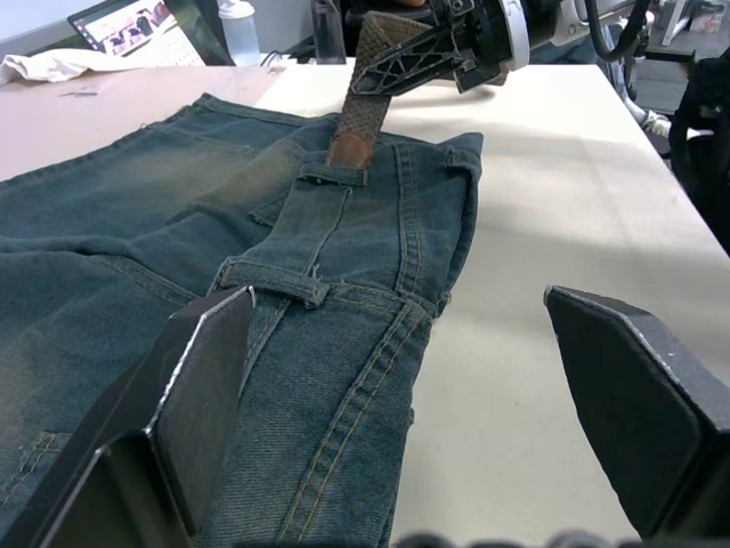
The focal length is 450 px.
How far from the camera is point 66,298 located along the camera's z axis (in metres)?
0.256

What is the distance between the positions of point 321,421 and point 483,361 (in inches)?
3.94

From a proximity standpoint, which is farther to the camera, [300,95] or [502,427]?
[300,95]

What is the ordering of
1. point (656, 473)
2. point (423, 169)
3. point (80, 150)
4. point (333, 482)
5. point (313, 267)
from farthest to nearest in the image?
point (80, 150) → point (423, 169) → point (313, 267) → point (333, 482) → point (656, 473)

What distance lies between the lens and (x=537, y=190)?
359mm

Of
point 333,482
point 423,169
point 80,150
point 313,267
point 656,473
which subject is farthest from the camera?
point 80,150

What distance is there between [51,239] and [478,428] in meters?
0.287

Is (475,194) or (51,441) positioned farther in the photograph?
(475,194)

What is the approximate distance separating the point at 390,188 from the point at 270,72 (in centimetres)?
36.8

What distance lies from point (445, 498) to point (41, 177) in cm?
38.6

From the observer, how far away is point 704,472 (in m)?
0.059

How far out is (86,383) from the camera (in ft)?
0.722

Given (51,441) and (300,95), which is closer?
(51,441)

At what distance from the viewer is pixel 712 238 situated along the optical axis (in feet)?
0.989

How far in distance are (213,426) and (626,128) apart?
48.1 centimetres

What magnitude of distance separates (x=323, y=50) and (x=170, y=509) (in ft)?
3.561

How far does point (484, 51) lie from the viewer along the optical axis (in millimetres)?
283

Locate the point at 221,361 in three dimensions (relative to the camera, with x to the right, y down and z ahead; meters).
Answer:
(-0.025, 0.016, 0.080)

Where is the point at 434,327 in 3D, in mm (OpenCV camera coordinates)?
(41, 34, 261)

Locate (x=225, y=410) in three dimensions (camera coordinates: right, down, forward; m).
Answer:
(-0.025, 0.025, 0.081)

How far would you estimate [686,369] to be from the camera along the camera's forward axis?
65 mm

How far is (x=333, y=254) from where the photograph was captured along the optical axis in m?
0.253

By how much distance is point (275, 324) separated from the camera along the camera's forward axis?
0.698 ft
